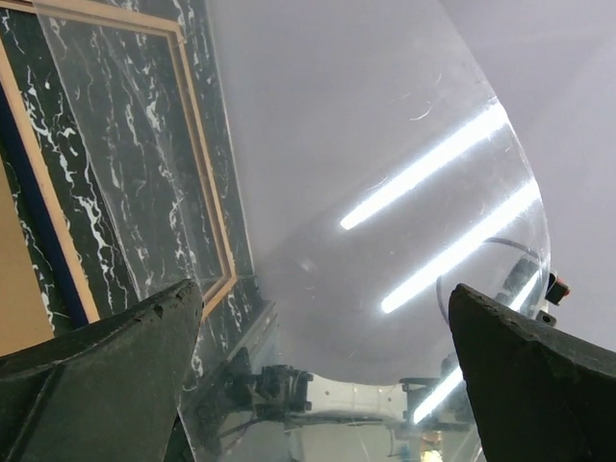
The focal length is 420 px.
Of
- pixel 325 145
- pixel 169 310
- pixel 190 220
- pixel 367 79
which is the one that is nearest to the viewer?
pixel 169 310

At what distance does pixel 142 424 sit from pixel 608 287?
940mm

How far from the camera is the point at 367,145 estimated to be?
84.0cm

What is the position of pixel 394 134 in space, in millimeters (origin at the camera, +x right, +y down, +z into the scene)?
(173, -192, 821)

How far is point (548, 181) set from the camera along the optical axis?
2.519 ft

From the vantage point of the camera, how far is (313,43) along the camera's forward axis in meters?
0.81

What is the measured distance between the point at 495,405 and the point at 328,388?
0.68m

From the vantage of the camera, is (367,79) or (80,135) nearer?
(80,135)

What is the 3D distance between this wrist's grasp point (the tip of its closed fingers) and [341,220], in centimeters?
74.6

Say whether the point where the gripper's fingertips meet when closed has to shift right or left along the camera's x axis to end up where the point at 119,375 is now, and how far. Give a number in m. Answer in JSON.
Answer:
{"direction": "left", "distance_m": 0.047}

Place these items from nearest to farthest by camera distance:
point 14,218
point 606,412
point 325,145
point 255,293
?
point 606,412
point 14,218
point 325,145
point 255,293

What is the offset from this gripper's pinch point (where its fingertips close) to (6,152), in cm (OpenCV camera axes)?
(-27.5, -8.9, 23.5)

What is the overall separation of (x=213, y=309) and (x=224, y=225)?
0.16 meters

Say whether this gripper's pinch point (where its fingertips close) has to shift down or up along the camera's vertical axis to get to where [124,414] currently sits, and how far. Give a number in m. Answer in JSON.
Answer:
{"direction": "down", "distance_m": 0.022}

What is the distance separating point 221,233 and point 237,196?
0.372ft

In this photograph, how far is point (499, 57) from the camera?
737 millimetres

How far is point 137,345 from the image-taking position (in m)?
0.10

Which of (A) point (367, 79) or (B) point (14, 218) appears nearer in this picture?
(B) point (14, 218)

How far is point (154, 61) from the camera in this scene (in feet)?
2.01

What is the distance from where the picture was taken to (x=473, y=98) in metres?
0.77

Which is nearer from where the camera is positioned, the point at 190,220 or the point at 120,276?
the point at 120,276

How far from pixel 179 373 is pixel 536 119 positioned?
0.81 m

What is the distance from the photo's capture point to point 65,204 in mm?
443

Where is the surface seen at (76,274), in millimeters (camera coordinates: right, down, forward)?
(-229, 44, 423)

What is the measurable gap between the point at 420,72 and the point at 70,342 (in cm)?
80.8

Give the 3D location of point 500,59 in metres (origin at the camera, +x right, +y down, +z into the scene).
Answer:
(0.353, -0.313, 0.738)

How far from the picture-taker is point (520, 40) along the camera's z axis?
2.361 feet
